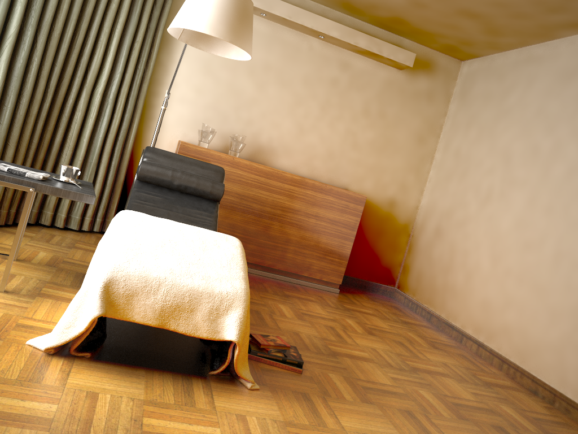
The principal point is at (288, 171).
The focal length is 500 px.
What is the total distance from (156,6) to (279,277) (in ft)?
7.98

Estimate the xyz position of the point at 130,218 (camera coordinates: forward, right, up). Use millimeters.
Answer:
(2218, -704, -208)

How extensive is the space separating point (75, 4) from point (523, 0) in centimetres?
304

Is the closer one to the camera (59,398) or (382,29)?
(59,398)

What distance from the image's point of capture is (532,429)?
252 cm

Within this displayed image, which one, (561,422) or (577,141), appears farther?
(577,141)

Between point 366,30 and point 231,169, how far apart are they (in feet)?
6.27

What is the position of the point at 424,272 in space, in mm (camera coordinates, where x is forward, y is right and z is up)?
(4636, 1262, -934)

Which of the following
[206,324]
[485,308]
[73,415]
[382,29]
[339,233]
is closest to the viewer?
[73,415]

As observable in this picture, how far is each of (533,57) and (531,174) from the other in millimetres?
1020

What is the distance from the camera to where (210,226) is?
3.14m

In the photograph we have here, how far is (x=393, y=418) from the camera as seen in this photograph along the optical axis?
2.16 meters

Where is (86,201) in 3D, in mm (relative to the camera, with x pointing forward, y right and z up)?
(2390, -973, -141)

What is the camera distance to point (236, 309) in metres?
1.99

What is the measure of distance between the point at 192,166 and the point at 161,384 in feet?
5.81

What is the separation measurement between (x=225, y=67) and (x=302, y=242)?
168 centimetres

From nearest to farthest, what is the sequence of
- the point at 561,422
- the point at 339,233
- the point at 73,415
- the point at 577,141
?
the point at 73,415, the point at 561,422, the point at 577,141, the point at 339,233

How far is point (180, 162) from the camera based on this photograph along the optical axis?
3395 mm

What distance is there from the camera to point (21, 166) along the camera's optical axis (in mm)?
2641

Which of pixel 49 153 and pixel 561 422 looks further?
pixel 49 153

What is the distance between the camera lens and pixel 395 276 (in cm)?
501

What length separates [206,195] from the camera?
3.28m

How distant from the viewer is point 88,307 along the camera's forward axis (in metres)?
1.84
